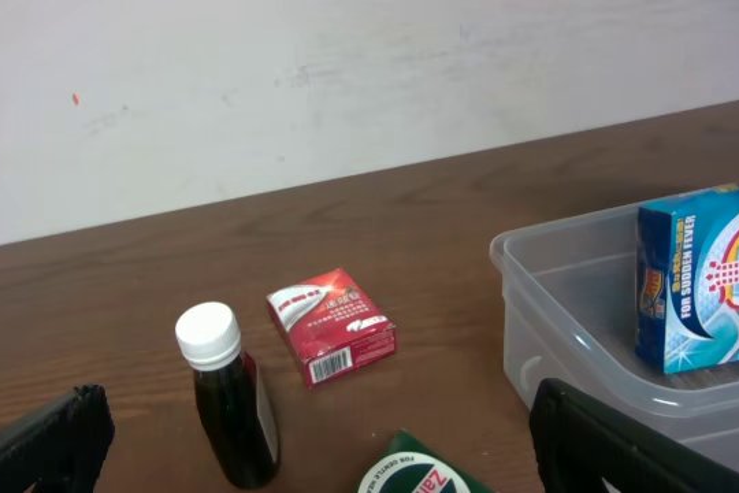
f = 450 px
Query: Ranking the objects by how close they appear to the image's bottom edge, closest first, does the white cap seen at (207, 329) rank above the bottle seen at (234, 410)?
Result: no
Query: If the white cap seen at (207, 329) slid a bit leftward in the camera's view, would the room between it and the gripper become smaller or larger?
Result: larger
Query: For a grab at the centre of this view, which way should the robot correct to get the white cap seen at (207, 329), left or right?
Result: left
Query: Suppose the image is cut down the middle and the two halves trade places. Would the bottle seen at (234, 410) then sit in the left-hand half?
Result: no
